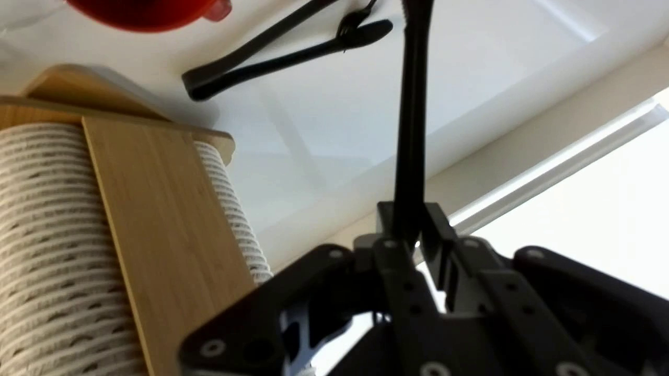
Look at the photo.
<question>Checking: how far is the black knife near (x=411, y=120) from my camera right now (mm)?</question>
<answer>About 159 millimeters.</answer>
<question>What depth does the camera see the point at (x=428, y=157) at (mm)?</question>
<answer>Close to 879 millimeters.</answer>
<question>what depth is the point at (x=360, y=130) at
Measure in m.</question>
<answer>Roughly 0.637 meters.</answer>
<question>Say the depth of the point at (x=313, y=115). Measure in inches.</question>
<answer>Roughly 21.4 inches.</answer>
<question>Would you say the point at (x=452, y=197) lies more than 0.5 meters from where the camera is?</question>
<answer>Yes</answer>
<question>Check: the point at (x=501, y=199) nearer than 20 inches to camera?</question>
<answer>No</answer>
